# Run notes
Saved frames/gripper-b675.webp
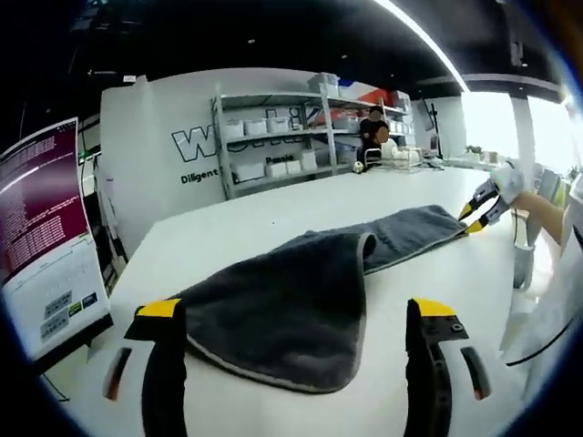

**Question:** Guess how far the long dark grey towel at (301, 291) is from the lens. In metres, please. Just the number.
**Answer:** 0.24

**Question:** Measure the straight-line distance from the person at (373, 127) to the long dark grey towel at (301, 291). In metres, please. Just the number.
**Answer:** 2.40

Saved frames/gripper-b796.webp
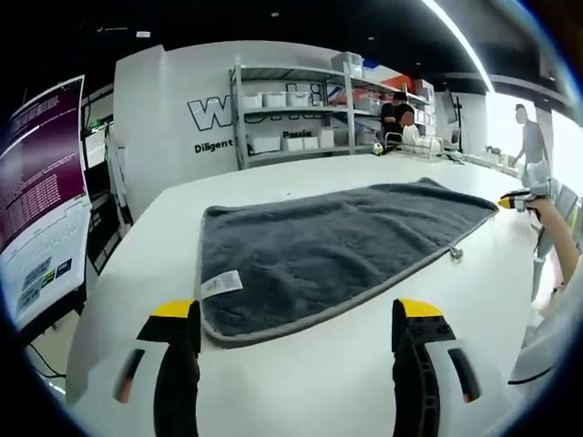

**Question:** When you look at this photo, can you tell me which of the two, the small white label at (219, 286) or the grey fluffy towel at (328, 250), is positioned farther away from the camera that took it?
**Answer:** grey fluffy towel

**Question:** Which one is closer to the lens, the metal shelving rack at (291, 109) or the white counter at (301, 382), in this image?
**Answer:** white counter

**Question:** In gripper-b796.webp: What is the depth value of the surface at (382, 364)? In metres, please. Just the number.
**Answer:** 0.11

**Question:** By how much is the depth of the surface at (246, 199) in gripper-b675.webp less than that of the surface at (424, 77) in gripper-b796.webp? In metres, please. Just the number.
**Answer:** 2.29

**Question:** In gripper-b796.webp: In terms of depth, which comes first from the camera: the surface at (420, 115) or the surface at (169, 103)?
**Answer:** surface at (169, 103)

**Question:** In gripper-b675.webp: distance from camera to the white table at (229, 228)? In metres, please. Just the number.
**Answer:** 0.60

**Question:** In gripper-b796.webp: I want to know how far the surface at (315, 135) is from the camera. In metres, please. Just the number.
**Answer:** 2.85

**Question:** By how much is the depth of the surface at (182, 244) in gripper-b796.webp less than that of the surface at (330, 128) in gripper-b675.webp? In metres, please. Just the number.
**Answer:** 2.23

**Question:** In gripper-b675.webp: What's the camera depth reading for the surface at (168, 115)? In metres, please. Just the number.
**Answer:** 1.95

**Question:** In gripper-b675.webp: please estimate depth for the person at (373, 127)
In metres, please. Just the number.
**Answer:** 2.07

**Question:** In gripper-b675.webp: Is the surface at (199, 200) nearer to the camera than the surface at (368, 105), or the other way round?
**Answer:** surface at (199, 200)

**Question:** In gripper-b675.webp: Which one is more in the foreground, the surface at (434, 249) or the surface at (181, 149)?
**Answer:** surface at (434, 249)

